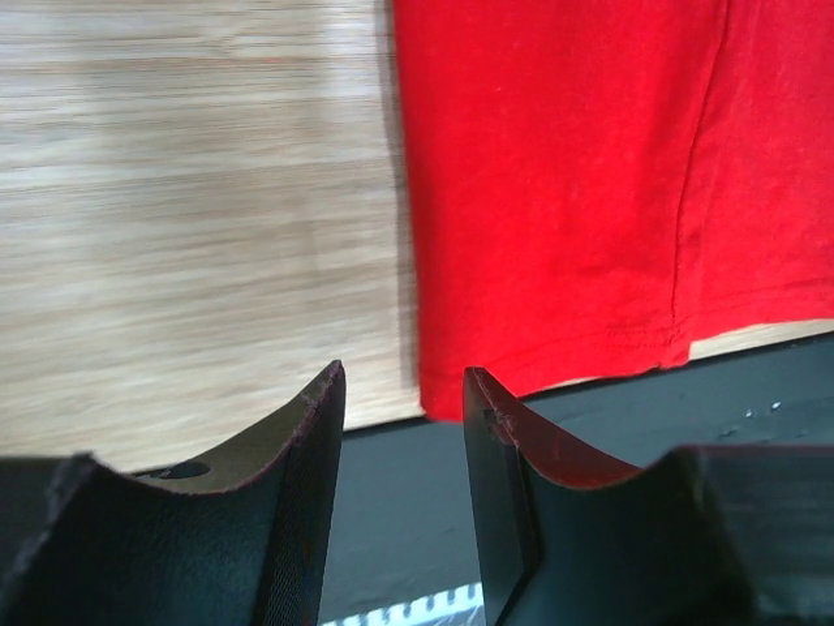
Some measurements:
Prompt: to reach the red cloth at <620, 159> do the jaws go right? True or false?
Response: true

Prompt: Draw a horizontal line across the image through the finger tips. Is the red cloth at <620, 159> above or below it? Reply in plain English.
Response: The red cloth at <620, 159> appears above the finger tips in the image.

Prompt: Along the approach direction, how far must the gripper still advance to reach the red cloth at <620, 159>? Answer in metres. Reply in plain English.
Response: The red cloth at <620, 159> lies ahead of the gripper tips, along the gripper axis, by 0.072 m.

